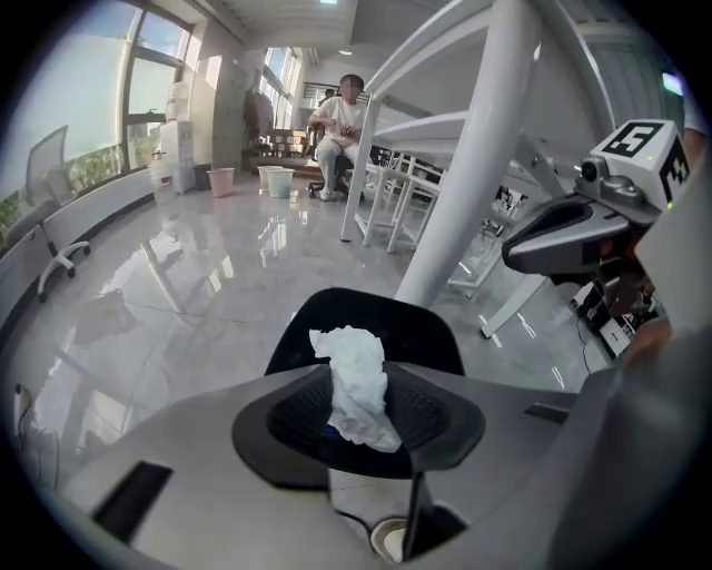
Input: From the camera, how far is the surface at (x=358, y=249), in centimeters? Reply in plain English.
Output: In this image, the depth of the surface at (x=358, y=249) is roughly 90.5 centimeters.
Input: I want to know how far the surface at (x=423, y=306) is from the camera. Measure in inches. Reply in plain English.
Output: The distance from the camera to the surface at (x=423, y=306) is 11.1 inches.
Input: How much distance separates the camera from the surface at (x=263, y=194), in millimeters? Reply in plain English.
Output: The camera sees the surface at (x=263, y=194) at a depth of 1457 millimeters.
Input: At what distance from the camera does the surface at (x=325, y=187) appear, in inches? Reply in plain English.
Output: The estimated depth of the surface at (x=325, y=187) from the camera is 59.7 inches.
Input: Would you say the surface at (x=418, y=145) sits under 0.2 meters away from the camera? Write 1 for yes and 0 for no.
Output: 0
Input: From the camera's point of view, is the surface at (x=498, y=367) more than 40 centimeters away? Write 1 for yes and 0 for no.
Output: 1
